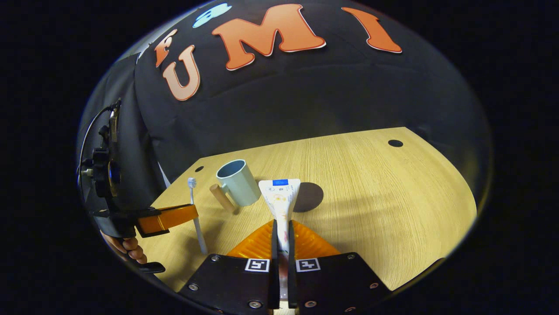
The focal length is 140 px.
the toothpaste at pixel (280, 199) further than 8 centimetres from cam
=> yes
i need the depth for the surface at (317, 120)
I need it in centimeters.
=> approximately 46.2 centimetres
So which is further, the surface at (304, 85) or the surface at (255, 245)?
=> the surface at (304, 85)
dist the toothpaste at pixel (280, 199) to the surface at (317, 120), in centimeters?
=> approximately 40.6 centimetres
Distance between the surface at (255, 245) and the surface at (206, 139) please
I need it in centimeters.
=> approximately 67.0 centimetres
Give an estimate of the distance between the surface at (346, 133) and the surface at (360, 210). I need it in centimeters.
=> approximately 36.2 centimetres
Is the surface at (360, 210) located more distant from the camera compared to the surface at (314, 203)?
=> no
